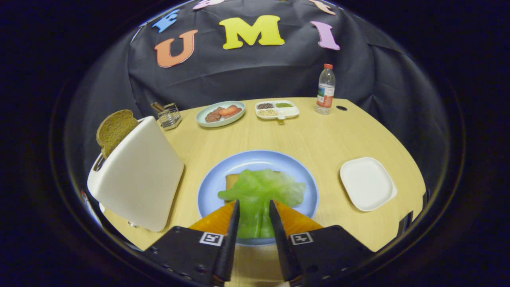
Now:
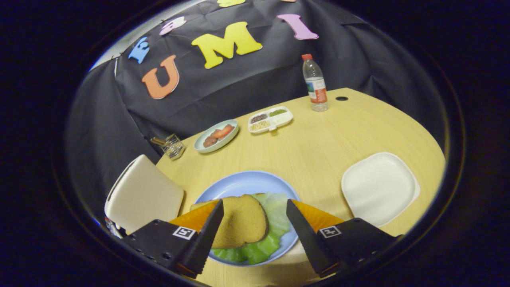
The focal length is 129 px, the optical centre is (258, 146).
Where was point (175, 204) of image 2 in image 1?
[175, 178]
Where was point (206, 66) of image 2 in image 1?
[224, 46]
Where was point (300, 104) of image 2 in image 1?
[304, 103]
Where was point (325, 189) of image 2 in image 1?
[327, 175]
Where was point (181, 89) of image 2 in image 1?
[191, 62]
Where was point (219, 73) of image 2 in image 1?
[234, 56]
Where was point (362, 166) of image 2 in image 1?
[354, 163]
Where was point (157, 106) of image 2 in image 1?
[160, 74]
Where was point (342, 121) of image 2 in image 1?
[339, 126]
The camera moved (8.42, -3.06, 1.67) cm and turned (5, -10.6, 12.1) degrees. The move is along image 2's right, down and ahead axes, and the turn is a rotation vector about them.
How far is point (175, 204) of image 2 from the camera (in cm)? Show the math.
In image 1: (175, 178)
Lens distortion: too large to triangulate
Depth ≈ 21.9 cm
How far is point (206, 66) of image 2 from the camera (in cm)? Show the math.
In image 1: (224, 46)
Lens distortion: too large to triangulate
Depth ≈ 55.8 cm
